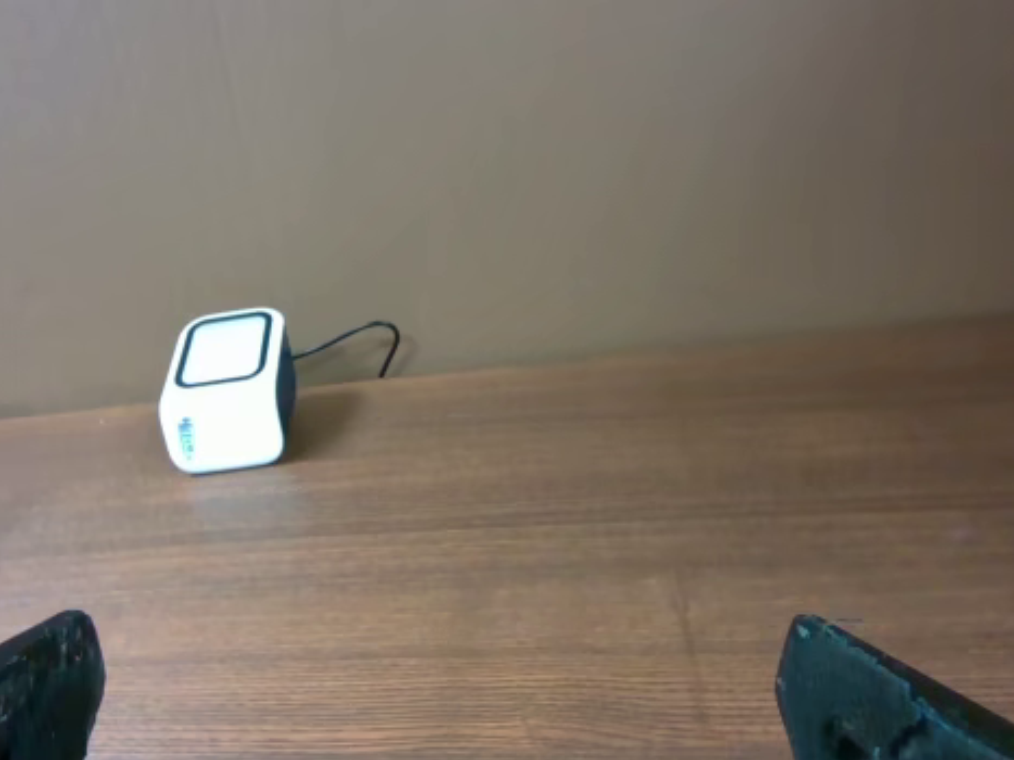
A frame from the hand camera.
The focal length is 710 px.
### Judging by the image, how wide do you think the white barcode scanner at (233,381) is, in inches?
3.9 inches.

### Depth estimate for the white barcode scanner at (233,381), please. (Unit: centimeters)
52.3 centimeters.

